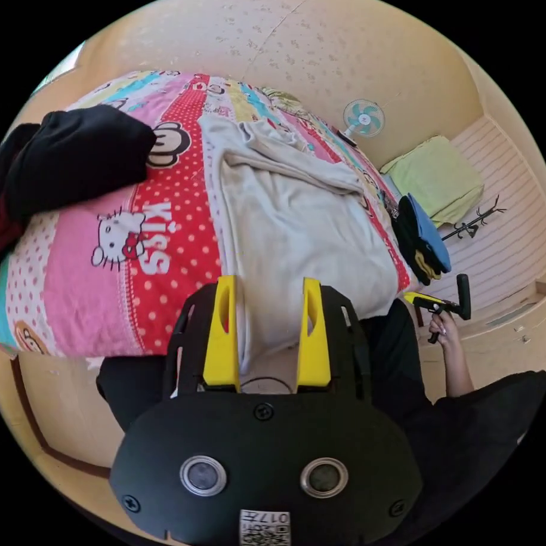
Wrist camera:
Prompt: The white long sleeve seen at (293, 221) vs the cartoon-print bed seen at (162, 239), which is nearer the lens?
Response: the cartoon-print bed

